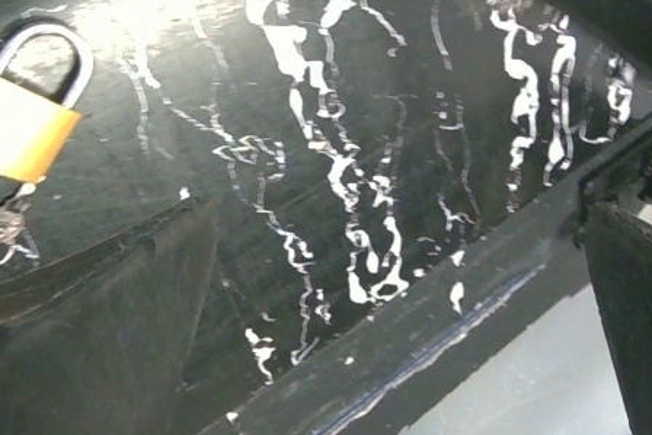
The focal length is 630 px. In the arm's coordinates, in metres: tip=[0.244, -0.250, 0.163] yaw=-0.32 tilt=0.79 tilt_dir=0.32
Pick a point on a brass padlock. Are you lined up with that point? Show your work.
Brass padlock: pixel (5, 130)
Spot straight below the gripper: (167, 55)
Gap right in the picture ≈ -0.063 m
Gap up in the picture ≈ -0.010 m
Picture right, in the arm's axes = (cos(yaw), sin(yaw)) = (cos(-0.32), sin(-0.32)) = (0.949, -0.315)
Picture up, in the arm's axes = (-sin(yaw), cos(yaw)) = (0.315, 0.949)
Move = gap right × picture right + gap up × picture up = -0.063 × (0.949, -0.315) + (-0.010) × (0.315, 0.949) = (-0.063, 0.010) m
Goal = tip + move = (0.244, -0.250) + (-0.063, 0.010) = (0.181, -0.240) m
Length of the move = √((-0.063)² + 0.010²) = 0.064 m
Lined up (within 0.02 m)? 0.064 ≥ 0.02, so no
